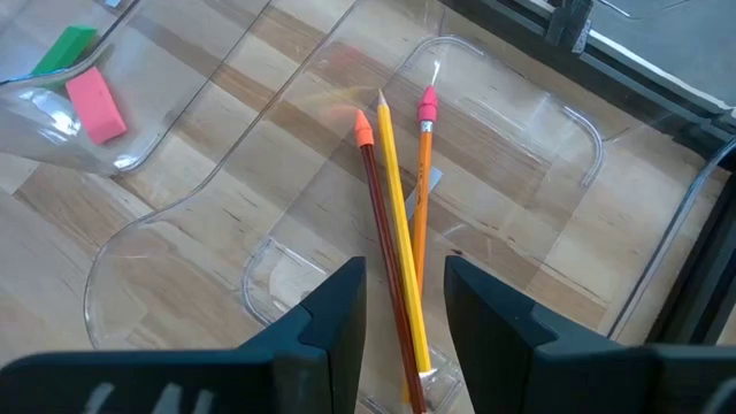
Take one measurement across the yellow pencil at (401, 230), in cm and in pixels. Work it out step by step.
True span ≈ 17.2 cm
Endpoints: (379, 96), (424, 371)
Span in the image = sqrt((424 - 379)^2 + (371 - 96)^2) = 279 px
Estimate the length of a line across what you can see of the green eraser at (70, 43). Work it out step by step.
True span ≈ 4.0 cm
Endpoints: (47, 72), (85, 26)
Span in the image = sqrt((85 - 47)^2 + (72 - 26)^2) = 60 px
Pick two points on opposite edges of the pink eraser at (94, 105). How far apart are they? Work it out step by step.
True span ≈ 2.3 cm
Endpoints: (78, 114), (111, 98)
Span in the image = sqrt((111 - 78)^2 + (114 - 98)^2) = 37 px
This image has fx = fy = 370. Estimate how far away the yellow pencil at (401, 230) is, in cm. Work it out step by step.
Depth = focal length * true span / span in the image = 370 * 17.2 / 279 = 22.8 cm
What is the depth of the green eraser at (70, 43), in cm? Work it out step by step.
Depth = focal length * true span / span in the image = 370 * 4.0 / 60 = 24.7 cm
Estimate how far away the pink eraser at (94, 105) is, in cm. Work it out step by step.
Depth = focal length * true span / span in the image = 370 * 2.3 / 37 = 23.0 cm
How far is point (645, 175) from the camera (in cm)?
24.7
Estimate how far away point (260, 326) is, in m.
0.228
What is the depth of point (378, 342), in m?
0.226
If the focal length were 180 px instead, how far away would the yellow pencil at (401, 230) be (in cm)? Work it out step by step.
Depth = focal length * true span / span in the image = 180 * 17.2 / 279 = 11.1 cm
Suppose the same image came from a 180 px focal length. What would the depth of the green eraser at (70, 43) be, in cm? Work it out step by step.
Depth = focal length * true span / span in the image = 180 * 4.0 / 60 = 12.0 cm
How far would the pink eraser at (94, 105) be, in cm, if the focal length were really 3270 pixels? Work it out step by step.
Depth = focal length * true span / span in the image = 3270 * 2.3 / 37 = 203.3 cm
